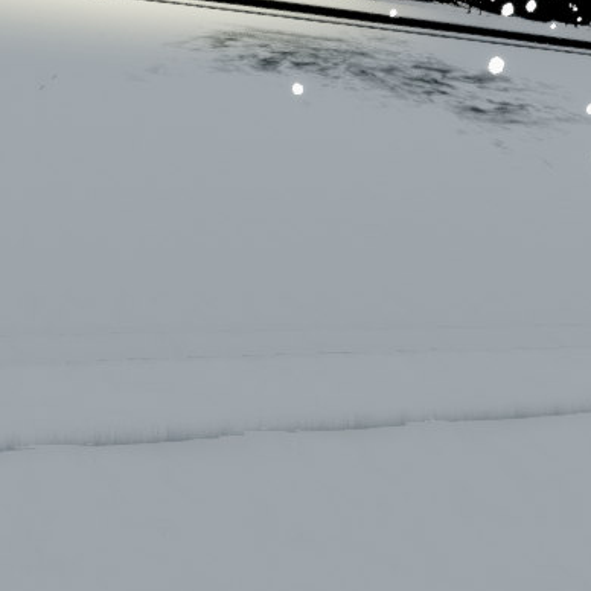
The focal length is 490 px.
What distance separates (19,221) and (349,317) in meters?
2.13

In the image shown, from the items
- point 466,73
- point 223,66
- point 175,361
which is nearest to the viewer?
point 175,361

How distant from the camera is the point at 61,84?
18.0 ft

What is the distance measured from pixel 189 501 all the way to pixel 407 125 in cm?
503

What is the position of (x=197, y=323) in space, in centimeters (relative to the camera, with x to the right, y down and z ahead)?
(-48, 14, 255)

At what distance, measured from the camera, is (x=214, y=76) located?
6351 mm

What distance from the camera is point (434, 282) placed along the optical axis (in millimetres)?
2989

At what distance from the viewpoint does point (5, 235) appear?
308cm

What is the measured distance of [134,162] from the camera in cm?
408

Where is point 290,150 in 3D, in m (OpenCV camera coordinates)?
(-0.02, -1.34, 4.55)

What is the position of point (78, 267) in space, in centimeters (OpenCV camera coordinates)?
(-118, -15, 287)

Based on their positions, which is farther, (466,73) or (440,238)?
(466,73)

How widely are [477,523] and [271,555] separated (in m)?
0.64

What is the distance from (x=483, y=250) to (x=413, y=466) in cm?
217

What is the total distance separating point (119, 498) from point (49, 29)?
8.04m

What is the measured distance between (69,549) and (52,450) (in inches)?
13.4

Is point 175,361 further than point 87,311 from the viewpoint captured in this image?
No

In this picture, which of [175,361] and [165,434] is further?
[175,361]

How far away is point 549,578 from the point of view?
1.33 m

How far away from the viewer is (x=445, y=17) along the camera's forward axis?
40.2 feet

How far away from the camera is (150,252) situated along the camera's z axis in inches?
120

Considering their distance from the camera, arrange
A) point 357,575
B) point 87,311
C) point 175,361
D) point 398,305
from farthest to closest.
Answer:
point 398,305, point 87,311, point 175,361, point 357,575

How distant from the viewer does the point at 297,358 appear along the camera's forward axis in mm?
1955
